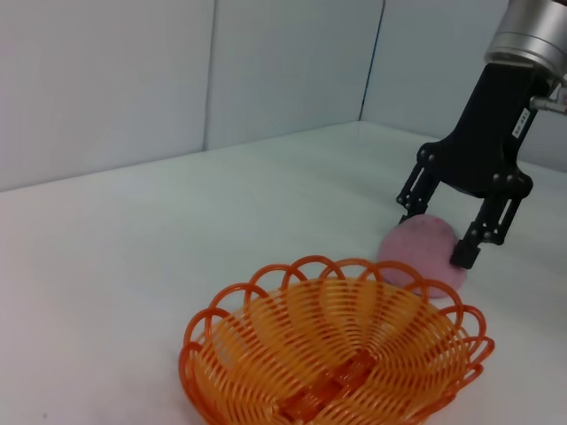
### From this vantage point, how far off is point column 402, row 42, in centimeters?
approximately 83.0 cm

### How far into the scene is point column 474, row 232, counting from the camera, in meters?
approximately 0.367 m

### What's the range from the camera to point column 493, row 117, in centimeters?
approximately 36.5 cm

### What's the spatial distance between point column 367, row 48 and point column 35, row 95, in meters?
approximately 0.534 m

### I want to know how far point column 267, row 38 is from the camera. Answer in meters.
approximately 0.643 m

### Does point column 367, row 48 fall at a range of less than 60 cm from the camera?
nope

